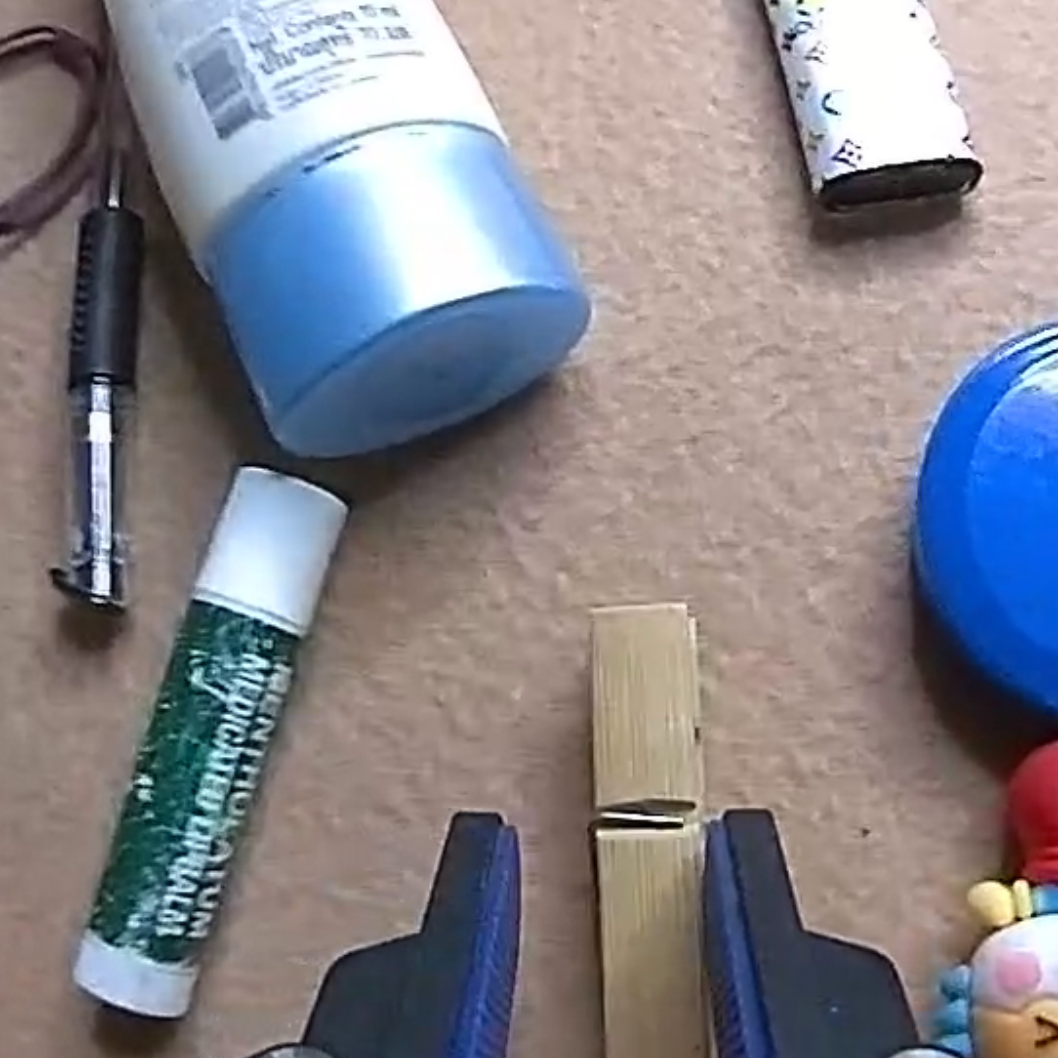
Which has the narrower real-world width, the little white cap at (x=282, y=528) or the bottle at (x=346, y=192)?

the little white cap

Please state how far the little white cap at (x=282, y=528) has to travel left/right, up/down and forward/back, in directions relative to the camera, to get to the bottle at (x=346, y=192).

0.8 centimeters right, 4.0 centimeters up and 0.5 centimeters back

